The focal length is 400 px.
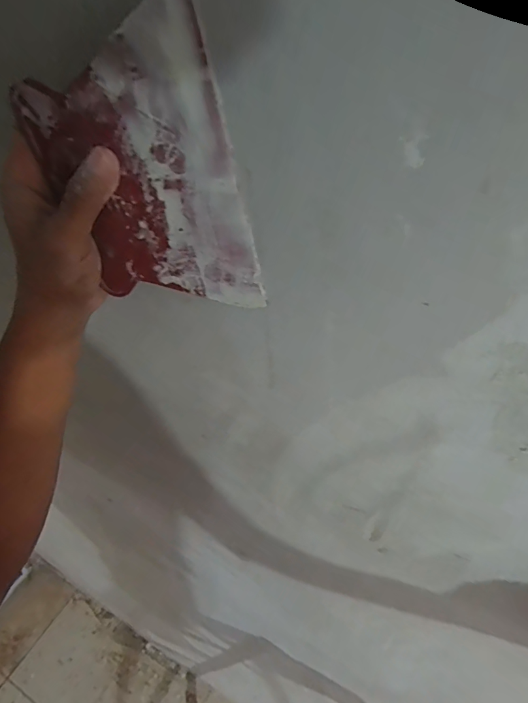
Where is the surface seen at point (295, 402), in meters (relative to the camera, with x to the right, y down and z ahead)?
(0.025, 0.041, 0.326)

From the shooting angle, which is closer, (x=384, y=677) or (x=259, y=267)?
(x=259, y=267)

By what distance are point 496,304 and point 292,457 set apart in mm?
231

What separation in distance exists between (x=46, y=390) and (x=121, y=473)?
0.452 m

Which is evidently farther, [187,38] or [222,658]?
[222,658]

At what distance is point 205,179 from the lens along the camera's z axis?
0.233 metres

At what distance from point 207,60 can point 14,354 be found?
226 millimetres

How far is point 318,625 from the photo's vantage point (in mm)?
655

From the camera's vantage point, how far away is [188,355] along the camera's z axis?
36.0 cm

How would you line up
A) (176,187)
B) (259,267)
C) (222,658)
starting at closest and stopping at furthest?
(176,187) < (259,267) < (222,658)

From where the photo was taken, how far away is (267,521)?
50.4cm

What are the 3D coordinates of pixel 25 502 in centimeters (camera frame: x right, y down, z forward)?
(-20.4, 13.0, 34.8)

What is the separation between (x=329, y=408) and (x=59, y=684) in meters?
2.219

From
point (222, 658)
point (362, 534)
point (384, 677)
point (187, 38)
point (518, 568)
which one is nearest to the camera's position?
point (187, 38)

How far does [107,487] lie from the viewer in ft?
2.389

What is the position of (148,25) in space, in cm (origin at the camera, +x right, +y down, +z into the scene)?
(-5.6, -15.7, 19.3)

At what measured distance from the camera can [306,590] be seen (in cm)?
59.0

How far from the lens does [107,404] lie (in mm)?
600

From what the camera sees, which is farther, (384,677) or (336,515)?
(384,677)

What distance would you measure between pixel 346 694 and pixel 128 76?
103.2cm

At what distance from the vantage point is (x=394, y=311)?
234 mm

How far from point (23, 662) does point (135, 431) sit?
6.104ft

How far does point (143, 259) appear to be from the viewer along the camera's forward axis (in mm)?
277
